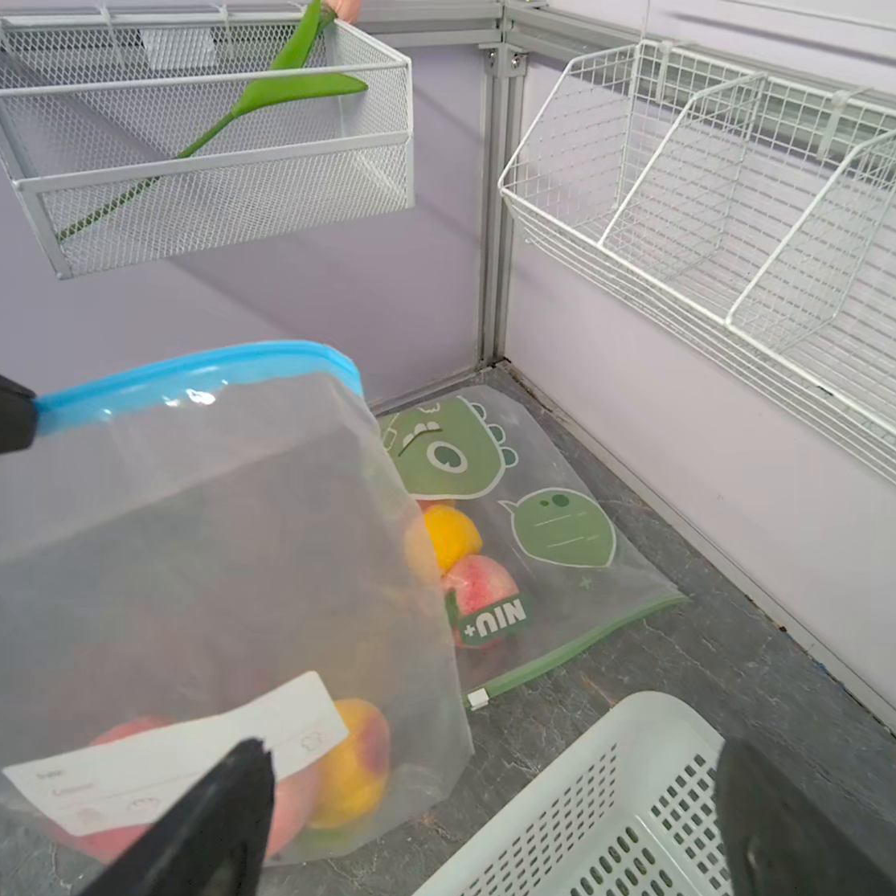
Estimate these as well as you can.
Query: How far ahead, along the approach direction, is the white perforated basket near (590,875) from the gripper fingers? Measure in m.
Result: 0.160 metres in the pointing direction.
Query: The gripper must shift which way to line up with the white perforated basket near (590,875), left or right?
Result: The white perforated basket near (590,875)? right.
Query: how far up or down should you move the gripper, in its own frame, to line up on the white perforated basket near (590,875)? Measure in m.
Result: The gripper should go 0.323 metres down.
